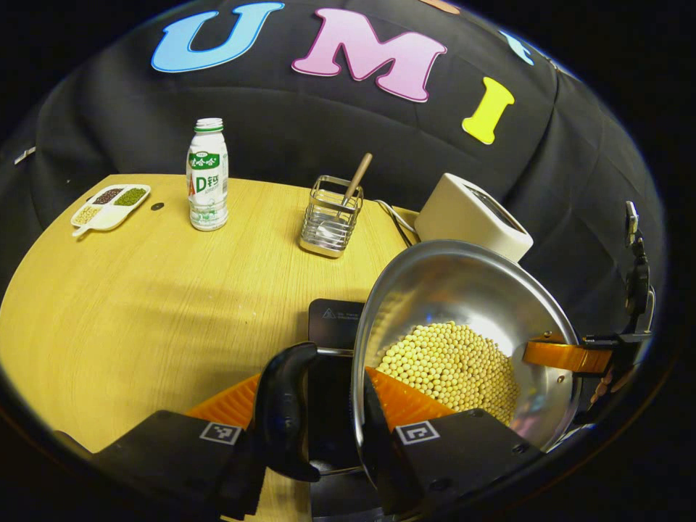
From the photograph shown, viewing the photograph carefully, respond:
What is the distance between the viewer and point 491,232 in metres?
0.301

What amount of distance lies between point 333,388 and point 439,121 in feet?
2.332

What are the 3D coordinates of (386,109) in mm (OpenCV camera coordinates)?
(116, -441, 475)

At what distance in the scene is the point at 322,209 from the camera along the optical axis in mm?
350

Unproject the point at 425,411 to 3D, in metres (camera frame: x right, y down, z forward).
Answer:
(0.037, 0.074, 0.077)

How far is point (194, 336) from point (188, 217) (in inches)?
10.19

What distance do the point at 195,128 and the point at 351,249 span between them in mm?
334

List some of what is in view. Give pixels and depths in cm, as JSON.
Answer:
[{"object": "wooden table", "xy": [146, 304], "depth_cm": 20.1}, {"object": "milk bottle", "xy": [208, 177], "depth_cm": 26.6}, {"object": "stick", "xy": [357, 177], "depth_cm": 36.4}, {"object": "black induction cooktop", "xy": [336, 320], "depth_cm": 22.1}, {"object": "steel pot", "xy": [457, 290], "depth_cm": 22.9}]

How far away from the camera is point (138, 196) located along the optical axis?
309 millimetres

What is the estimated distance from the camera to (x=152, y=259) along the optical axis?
25.1 centimetres

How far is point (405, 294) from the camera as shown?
19.5 cm

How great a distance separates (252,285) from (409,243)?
1.027ft

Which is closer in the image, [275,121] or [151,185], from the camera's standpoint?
[151,185]

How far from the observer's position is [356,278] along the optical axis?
34.8cm

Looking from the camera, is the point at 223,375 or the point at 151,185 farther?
the point at 151,185

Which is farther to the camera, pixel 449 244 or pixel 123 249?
pixel 123 249

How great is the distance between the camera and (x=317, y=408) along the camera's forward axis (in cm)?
12.9

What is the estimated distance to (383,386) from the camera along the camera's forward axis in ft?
0.339
